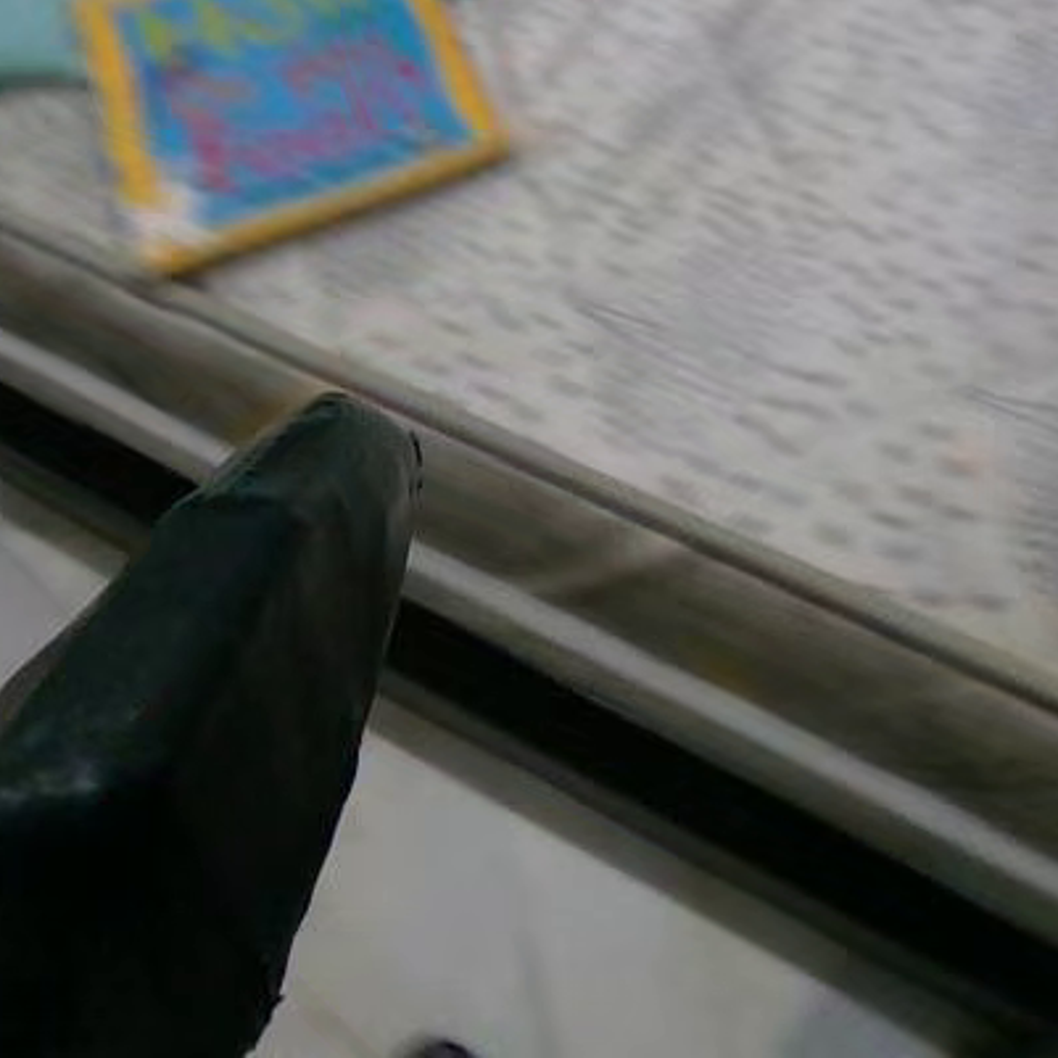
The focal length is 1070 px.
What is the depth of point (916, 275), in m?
0.395
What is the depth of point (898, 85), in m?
0.448
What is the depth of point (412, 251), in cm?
43.5
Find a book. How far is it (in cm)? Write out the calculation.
Pixel: (283, 75)
Endpoints: (105, 140), (447, 21)
Size in pixels = √((447 - 105)² + (140 - 21)²) = 362 px
Real size ≈ 16.0 cm
Depth = focal length × real size / size in pixels = 1070 × 16.0 / 362 = 47.3 cm
